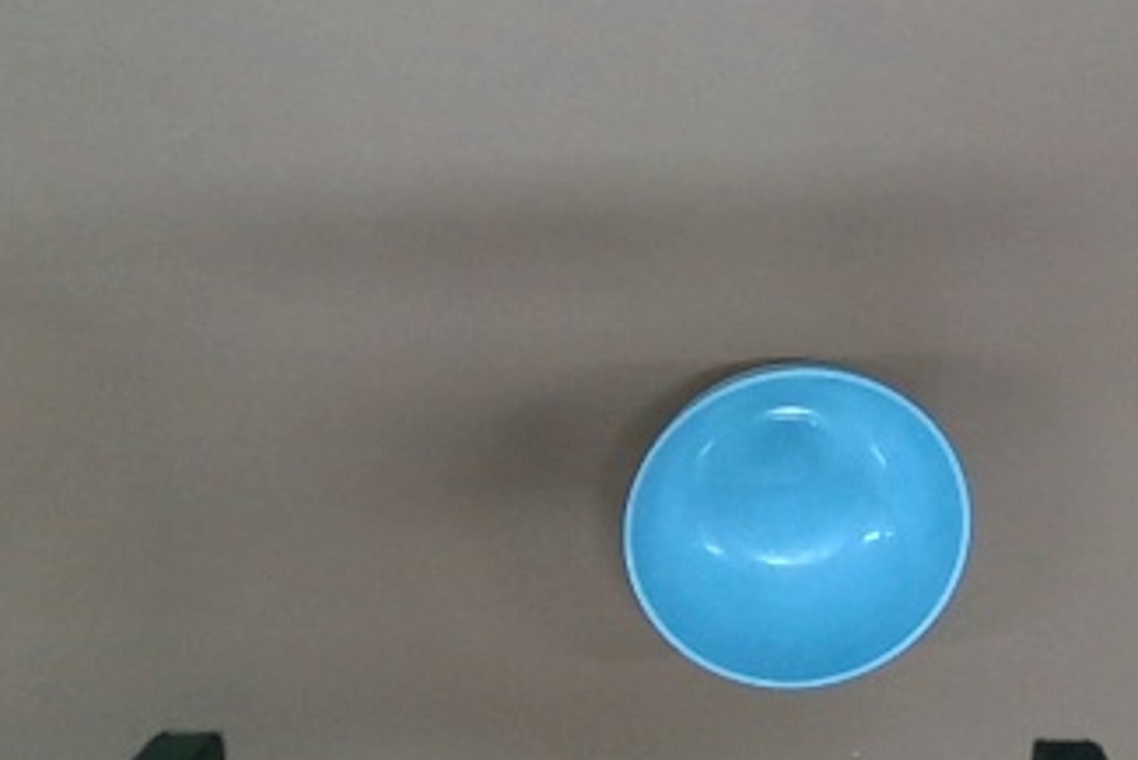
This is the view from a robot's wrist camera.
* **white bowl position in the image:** can't see any white bowl
